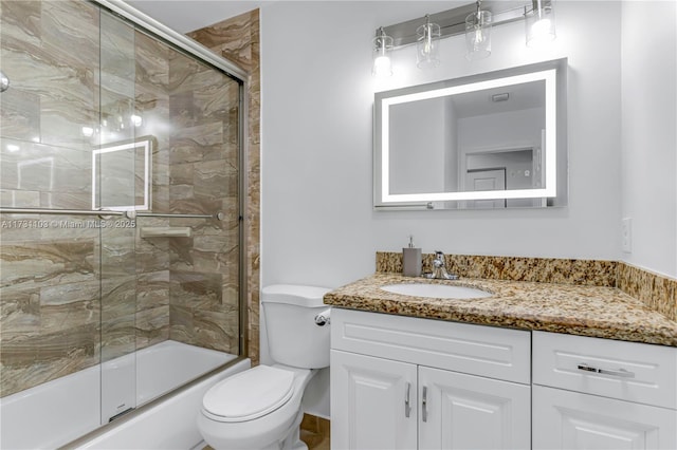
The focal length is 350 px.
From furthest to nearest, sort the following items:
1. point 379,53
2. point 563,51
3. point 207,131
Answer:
1. point 207,131
2. point 379,53
3. point 563,51

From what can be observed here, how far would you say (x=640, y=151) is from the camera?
1.17m

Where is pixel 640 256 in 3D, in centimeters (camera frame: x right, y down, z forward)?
(100, 10, 115)

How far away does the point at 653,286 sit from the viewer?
1017 mm

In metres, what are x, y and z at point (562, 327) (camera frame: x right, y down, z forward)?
(0.60, 0.28, 0.93)

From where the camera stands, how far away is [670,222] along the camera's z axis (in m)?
0.96

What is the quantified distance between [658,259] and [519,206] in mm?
511

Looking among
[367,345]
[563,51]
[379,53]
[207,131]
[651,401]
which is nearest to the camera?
[651,401]

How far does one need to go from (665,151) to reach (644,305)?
0.46 m

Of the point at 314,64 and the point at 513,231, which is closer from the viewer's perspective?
the point at 513,231

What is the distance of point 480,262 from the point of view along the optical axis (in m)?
1.54

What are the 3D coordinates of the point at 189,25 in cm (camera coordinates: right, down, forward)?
(-98, -131, 229)

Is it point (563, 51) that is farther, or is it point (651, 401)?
point (563, 51)

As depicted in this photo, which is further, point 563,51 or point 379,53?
point 379,53

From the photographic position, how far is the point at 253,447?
1.29m

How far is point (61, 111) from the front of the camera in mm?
1649

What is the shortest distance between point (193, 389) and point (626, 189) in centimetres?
212

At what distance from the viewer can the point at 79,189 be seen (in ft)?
5.30

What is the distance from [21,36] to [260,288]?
63.0 inches

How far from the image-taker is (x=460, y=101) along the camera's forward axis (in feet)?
5.17

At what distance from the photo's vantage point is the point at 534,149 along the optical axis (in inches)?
56.9

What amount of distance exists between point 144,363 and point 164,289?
15.7 inches

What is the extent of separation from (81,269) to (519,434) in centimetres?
198
